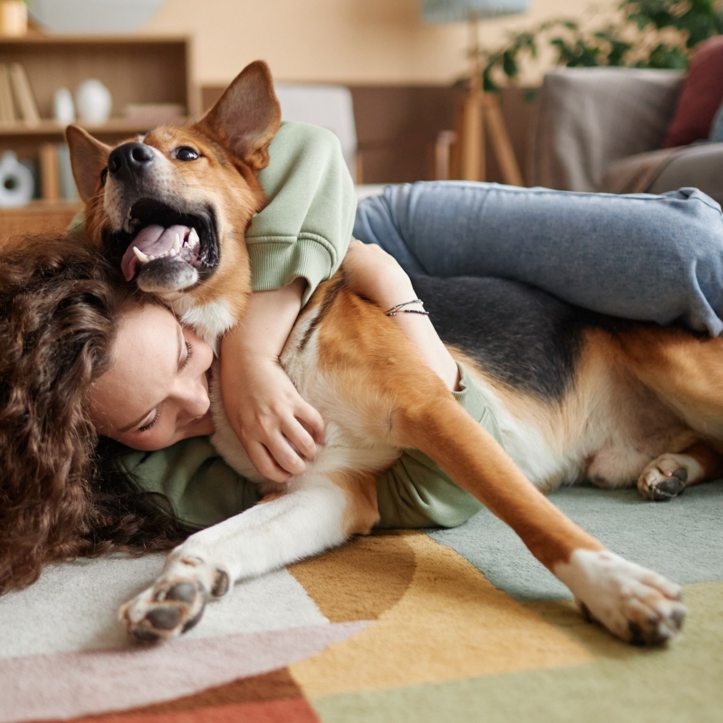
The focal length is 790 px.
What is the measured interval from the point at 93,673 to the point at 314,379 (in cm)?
66

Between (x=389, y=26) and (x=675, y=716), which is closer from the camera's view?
(x=675, y=716)

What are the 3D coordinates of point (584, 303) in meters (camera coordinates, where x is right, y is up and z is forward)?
(0.55, 0.14, 1.93)

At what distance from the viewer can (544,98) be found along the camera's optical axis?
394 cm

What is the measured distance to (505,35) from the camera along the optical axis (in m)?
5.47

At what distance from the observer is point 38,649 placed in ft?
3.59

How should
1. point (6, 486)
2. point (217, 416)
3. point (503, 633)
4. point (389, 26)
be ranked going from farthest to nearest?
1. point (389, 26)
2. point (217, 416)
3. point (6, 486)
4. point (503, 633)

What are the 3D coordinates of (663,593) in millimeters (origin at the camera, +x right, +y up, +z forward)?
(400, -307, 1043)

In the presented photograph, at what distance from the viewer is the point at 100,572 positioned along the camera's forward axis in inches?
55.7

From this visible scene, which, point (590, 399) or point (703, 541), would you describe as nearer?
point (703, 541)

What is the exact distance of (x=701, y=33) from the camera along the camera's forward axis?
172 inches

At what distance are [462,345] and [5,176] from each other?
4382mm

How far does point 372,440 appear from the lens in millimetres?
1487

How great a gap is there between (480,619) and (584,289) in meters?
1.00

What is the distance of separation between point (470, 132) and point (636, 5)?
4.00 ft

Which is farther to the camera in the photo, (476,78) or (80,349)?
(476,78)

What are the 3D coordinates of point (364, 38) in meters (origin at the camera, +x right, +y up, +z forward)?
(0.02, 2.39, 5.86)

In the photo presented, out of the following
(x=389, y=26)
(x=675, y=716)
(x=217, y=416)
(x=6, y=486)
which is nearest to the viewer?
(x=675, y=716)

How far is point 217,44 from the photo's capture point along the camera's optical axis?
225 inches

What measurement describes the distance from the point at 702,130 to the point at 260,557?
3.06m

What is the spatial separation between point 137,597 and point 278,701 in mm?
325

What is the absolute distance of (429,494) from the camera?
1.56 m

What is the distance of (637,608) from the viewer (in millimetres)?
1015
